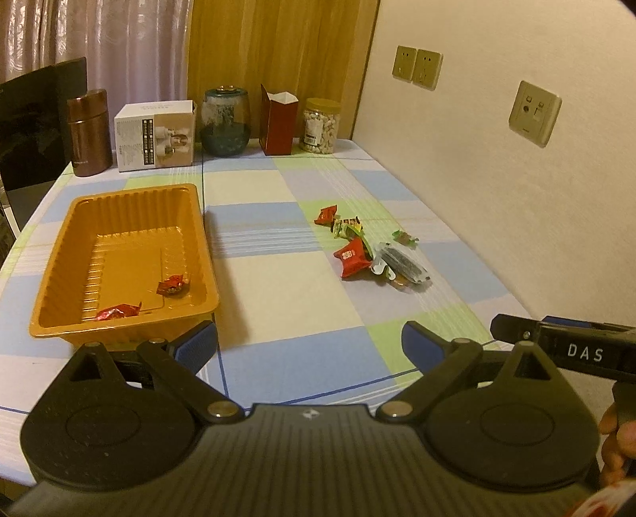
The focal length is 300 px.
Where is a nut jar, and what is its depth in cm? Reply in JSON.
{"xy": [321, 113], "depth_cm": 70.9}
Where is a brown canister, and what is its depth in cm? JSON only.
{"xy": [89, 128], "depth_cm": 49.3}
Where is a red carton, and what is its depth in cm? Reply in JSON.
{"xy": [279, 108], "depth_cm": 64.4}
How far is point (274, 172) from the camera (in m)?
0.655
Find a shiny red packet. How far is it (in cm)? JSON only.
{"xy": [102, 313], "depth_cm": 26.8}
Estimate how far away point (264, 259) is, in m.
0.426
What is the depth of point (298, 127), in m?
0.817
